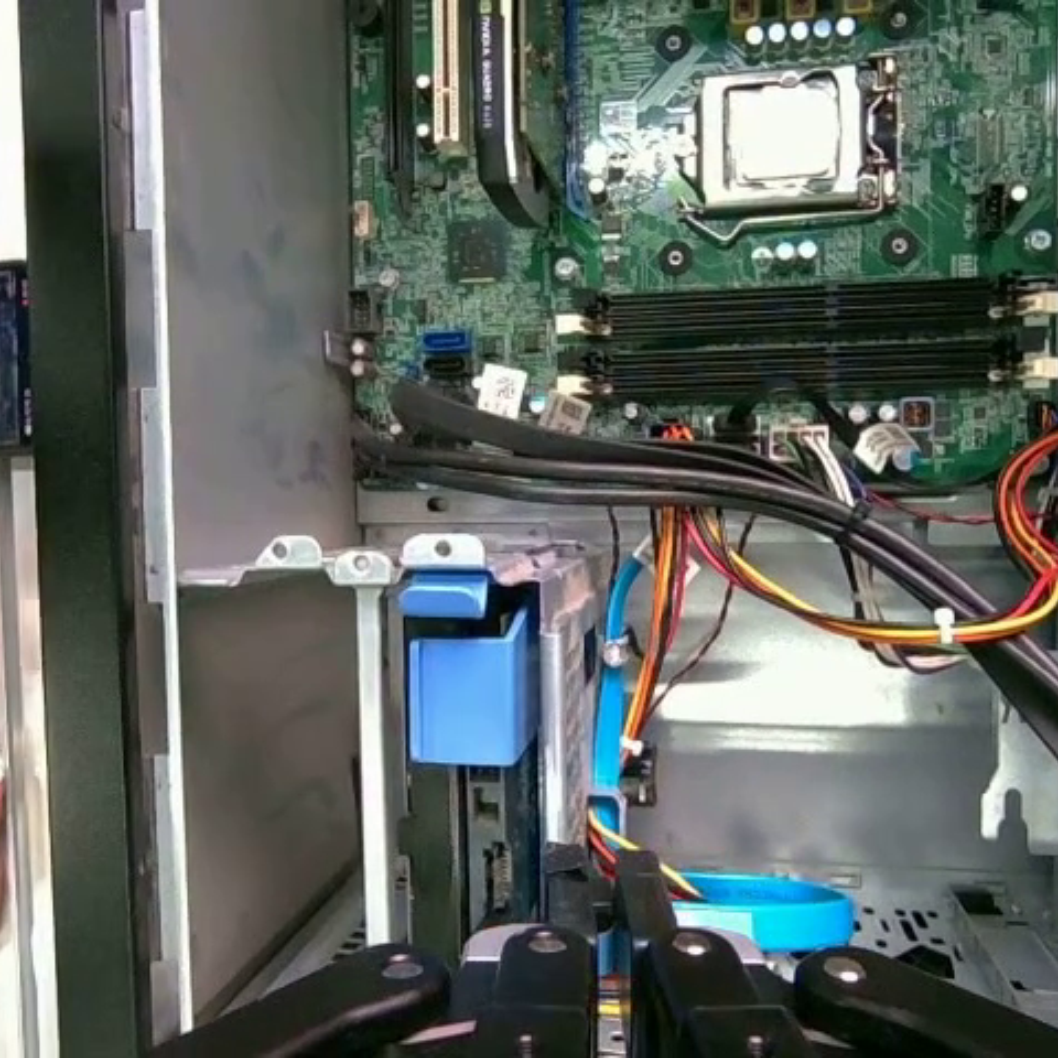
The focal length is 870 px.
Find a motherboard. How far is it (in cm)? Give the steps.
Location: (649, 219)
Edges: (353, 240), (1056, 240)
Apparent size = 1056 - 353 = 703 px
True size ≈ 24.6 cm
Depth = focal length × true size / apparent size = 870 × 24.6 / 703 = 30.4 cm
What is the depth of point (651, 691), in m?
0.263
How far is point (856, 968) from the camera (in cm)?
10.6
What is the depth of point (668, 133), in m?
0.308
